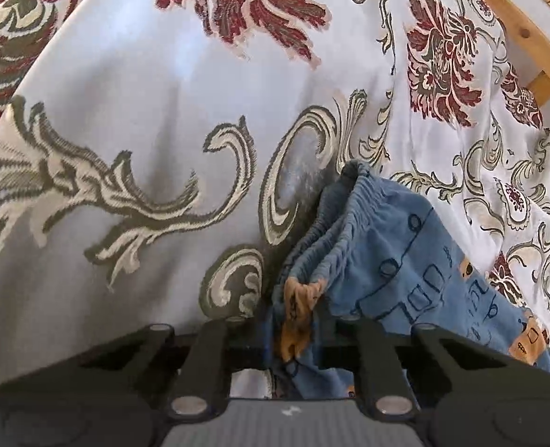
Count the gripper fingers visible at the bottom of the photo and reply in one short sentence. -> There are two gripper fingers visible.
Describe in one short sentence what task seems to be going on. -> The robot seems to be handling a piece of clothing on a patterned fabric surface, perhaps to fold it or pick it up.
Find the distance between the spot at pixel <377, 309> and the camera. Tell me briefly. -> Somewhere near 15.4 cm.
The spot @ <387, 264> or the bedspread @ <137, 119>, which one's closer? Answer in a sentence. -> The bedspread is closest.
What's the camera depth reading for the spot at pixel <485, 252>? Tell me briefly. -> Estimated at 29.0 cm.
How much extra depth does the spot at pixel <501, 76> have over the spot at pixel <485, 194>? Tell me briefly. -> By about 7.7 cm.
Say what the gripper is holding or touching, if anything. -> The gripper has the edge of a blue garment with orange patches between its fingers.
